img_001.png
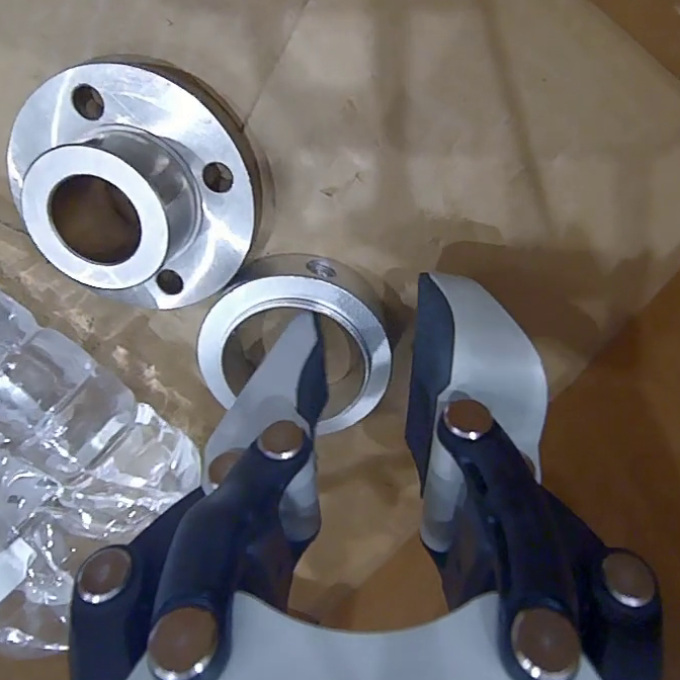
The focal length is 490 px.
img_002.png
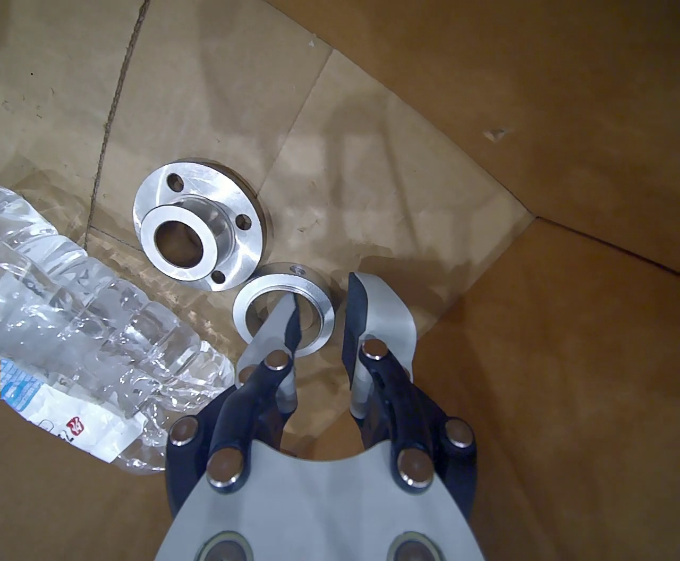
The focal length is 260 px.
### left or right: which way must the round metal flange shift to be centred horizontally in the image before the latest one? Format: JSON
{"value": "right"}

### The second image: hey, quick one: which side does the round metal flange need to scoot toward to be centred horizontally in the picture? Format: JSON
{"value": "right"}

